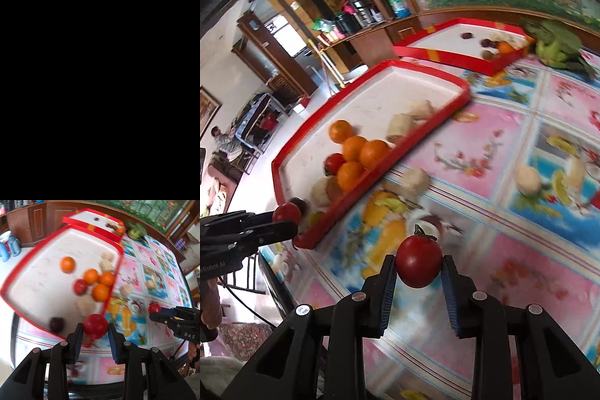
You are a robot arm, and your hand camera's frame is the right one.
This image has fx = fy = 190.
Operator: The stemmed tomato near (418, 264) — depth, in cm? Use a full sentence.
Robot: The stemmed tomato near (418, 264) is at a depth of 10.3 centimetres.
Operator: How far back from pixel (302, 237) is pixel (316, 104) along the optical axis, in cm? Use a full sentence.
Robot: The additional distance from the camera to pixel (316, 104), beyond pixel (302, 237), is 230.5 centimetres.
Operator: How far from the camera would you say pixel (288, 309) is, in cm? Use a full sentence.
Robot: The estimated depth of pixel (288, 309) from the camera is 19.2 centimetres.
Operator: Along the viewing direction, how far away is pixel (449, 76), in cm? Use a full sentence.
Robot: Seen from the camera, pixel (449, 76) lies at a depth of 21.8 centimetres.
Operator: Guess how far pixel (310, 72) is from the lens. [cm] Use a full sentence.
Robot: Relative to the camera, pixel (310, 72) sits at a depth of 275.5 centimetres.
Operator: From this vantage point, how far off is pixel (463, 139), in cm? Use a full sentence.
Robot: The camera is separated from pixel (463, 139) by 20.1 centimetres.
